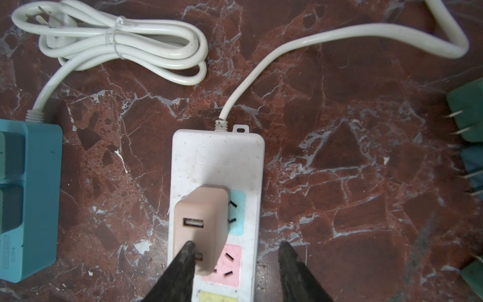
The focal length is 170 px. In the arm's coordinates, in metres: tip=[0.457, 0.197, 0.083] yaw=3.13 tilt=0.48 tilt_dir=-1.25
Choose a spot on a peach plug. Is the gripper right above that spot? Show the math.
Peach plug: at (201, 222)
Going straight down, the gripper lands at: (242, 217)
Error right in the image ≈ -0.018 m
Error up in the image ≈ 0.014 m (measured parallel to the ground, though from here the point appears below the landing spot)
Image right, in the arm's axes = (cos(yaw), sin(yaw)) = (cos(3.13), sin(3.13)) = (-1.000, 0.012)
Image up, in the arm's axes = (-sin(yaw), cos(yaw)) = (-0.012, -1.000)
Move = error right × image right + error up × image up = -0.018 × (-1.000, 0.012) + 0.014 × (-0.012, -1.000) = (0.018, -0.014) m
Target = tip + move = (0.457, 0.197) + (0.018, -0.014) = (0.475, 0.183) m
Length of the move = √(0.018² + (-0.014)²) = 0.023 m
Lined up (within 0.02 m)? 0.023 ≥ 0.02, so no
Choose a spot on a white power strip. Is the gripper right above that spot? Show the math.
White power strip: at (216, 156)
Going straight down, the gripper lands at: (242, 217)
Error right in the image ≈ -0.021 m
Error up in the image ≈ 0.047 m
Image right, in the arm's axes = (cos(yaw), sin(yaw)) = (cos(3.13), sin(3.13)) = (-1.000, 0.012)
Image up, in the arm's axes = (-sin(yaw), cos(yaw)) = (-0.012, -1.000)
Move = error right × image right + error up × image up = -0.021 × (-1.000, 0.012) + 0.047 × (-0.012, -1.000) = (0.020, -0.047) m
Target = tip + move = (0.457, 0.197) + (0.020, -0.047) = (0.477, 0.150) m
Length of the move = √(0.020² + (-0.047)²) = 0.051 m
Lined up (within 0.02 m)? 0.051 ≥ 0.02, so no
